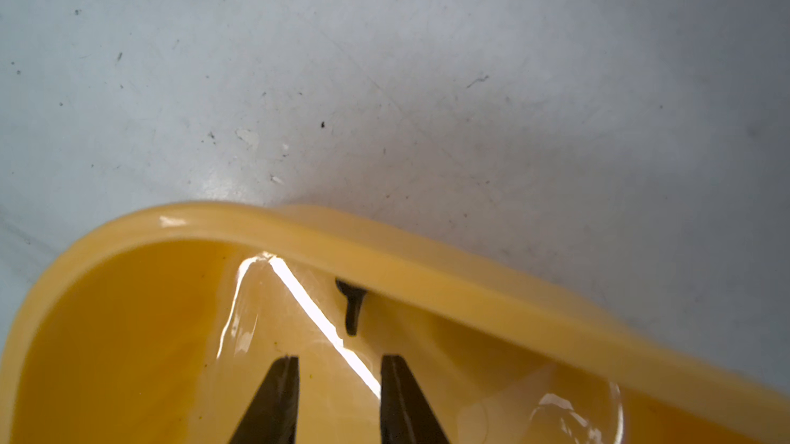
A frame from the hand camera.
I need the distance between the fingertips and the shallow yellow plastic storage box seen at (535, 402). 2.4 inches
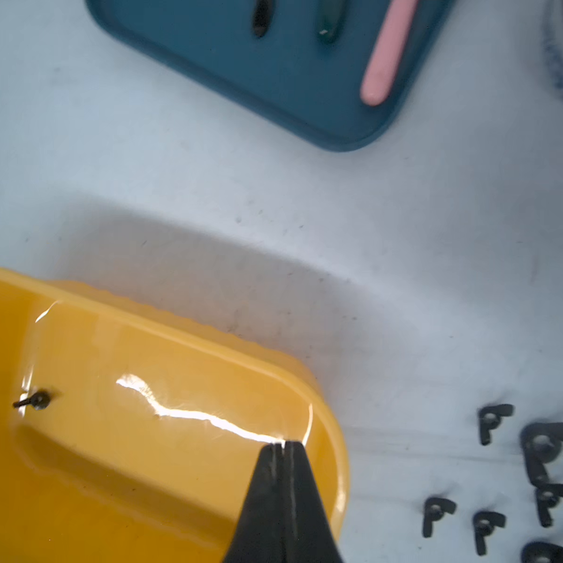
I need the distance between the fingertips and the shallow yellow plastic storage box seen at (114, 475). 7.8 inches
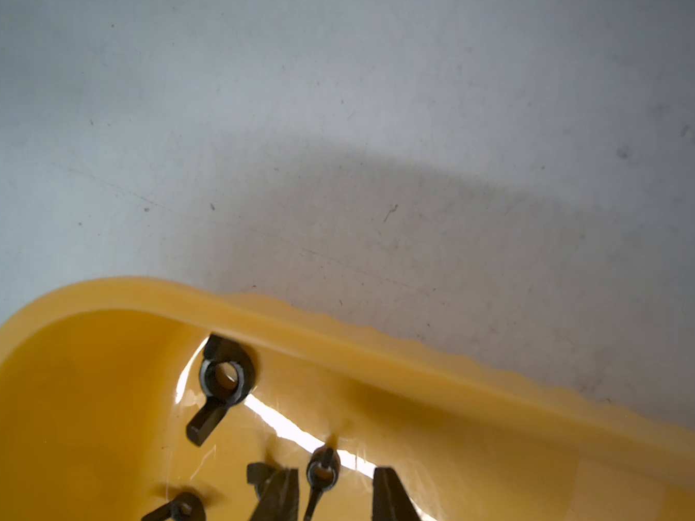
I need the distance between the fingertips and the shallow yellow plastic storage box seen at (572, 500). 3.2 inches
